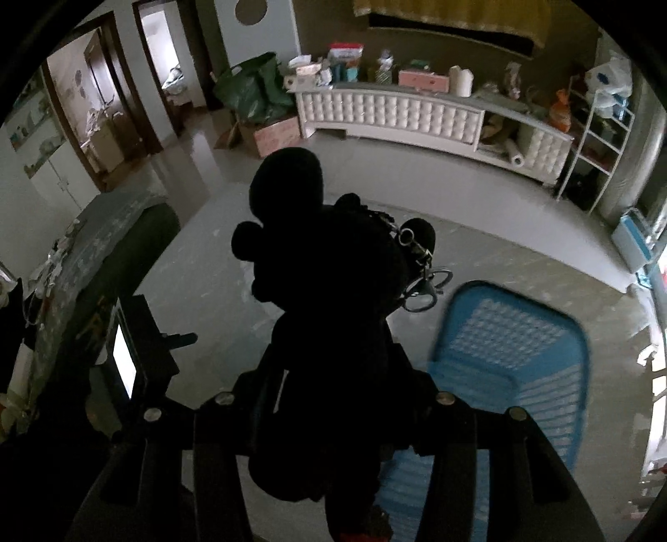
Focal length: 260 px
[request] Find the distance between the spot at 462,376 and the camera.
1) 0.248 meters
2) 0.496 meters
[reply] 1
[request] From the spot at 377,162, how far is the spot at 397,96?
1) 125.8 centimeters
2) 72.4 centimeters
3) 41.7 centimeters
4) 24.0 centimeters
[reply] 3
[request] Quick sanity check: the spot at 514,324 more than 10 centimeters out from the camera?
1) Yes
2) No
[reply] 1
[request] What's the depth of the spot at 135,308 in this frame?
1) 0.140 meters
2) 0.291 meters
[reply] 1
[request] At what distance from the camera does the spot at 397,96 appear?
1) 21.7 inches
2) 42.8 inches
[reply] 2
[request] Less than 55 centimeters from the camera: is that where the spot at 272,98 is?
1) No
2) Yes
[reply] 1
